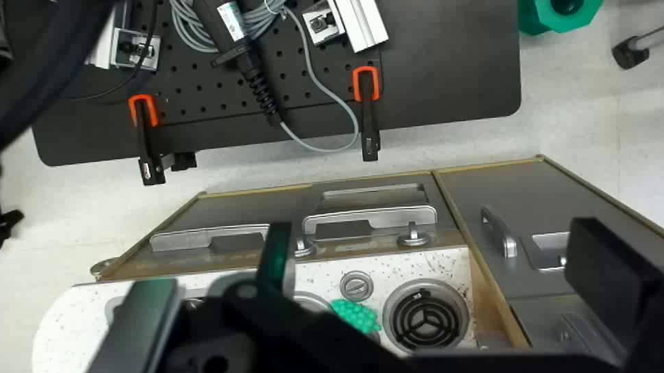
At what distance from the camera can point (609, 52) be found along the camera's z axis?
121.8 centimetres

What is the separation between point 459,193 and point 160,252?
61.6 cm

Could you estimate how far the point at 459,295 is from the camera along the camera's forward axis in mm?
788

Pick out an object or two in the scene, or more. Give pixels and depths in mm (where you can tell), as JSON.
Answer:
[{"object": "narrower dark-green strip", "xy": [277, 257], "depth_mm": 135}, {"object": "thick black curved band", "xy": [46, 78]}]

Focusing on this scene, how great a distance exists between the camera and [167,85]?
78.8 cm

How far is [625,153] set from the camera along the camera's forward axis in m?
1.27

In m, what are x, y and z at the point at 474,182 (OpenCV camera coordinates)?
(0.323, -0.010, 1.140)

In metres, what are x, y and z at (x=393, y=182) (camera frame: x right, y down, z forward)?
(0.149, -0.009, 1.217)

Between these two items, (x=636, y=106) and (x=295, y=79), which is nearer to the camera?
(x=295, y=79)

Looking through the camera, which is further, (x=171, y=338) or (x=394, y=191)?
(x=394, y=191)

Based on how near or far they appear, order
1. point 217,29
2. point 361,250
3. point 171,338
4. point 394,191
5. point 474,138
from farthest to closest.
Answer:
point 474,138
point 394,191
point 361,250
point 217,29
point 171,338

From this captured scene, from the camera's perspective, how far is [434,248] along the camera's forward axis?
2.584 feet

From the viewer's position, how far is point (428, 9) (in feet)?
2.35

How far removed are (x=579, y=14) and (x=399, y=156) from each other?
1.755 ft

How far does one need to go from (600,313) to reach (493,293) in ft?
1.75

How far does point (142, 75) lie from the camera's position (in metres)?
0.79

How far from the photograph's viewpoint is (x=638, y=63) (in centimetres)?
121.4

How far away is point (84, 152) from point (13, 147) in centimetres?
80.4
